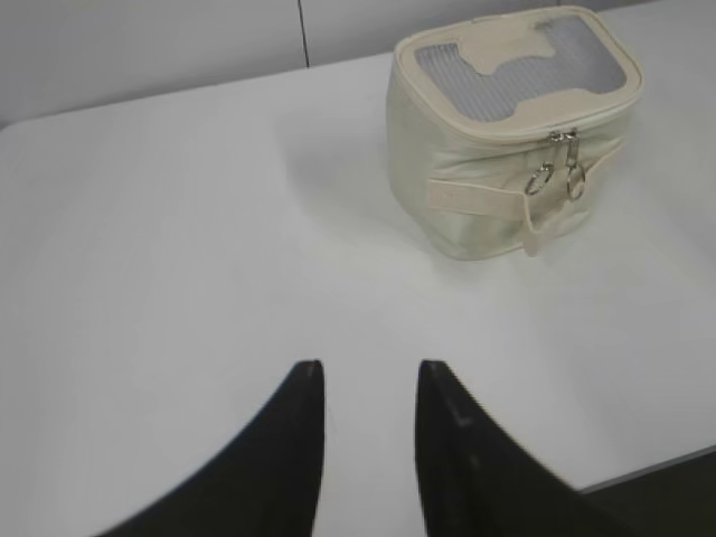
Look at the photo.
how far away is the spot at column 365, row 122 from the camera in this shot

59.9 centimetres

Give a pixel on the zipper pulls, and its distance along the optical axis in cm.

column 574, row 150, 38.8 centimetres

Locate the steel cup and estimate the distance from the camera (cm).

no steel cup visible

